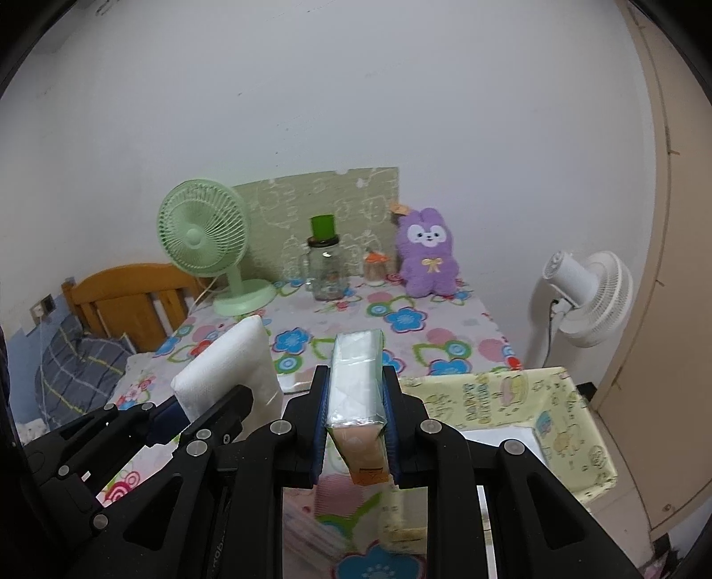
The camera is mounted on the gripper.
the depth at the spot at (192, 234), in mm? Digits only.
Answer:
463
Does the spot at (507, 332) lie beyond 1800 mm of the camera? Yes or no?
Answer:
No
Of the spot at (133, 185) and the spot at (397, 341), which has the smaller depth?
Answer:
spot at (397, 341)
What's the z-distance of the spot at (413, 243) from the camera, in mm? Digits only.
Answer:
605
